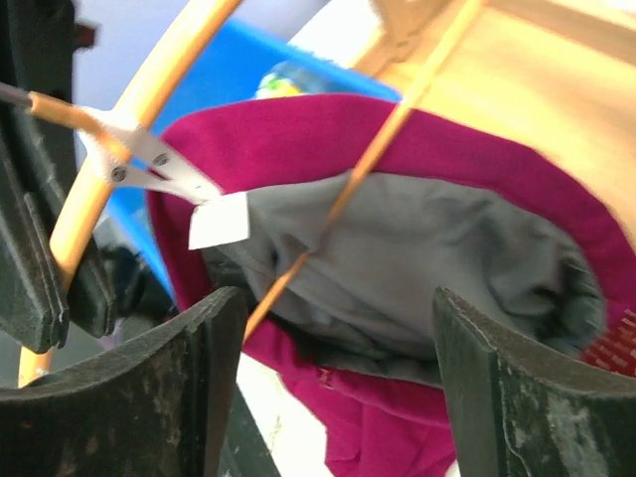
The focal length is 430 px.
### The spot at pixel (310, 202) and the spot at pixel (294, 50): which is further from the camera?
the spot at pixel (294, 50)

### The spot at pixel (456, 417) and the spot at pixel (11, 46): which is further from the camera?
the spot at pixel (11, 46)

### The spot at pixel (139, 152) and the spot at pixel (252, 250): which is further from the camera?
the spot at pixel (252, 250)

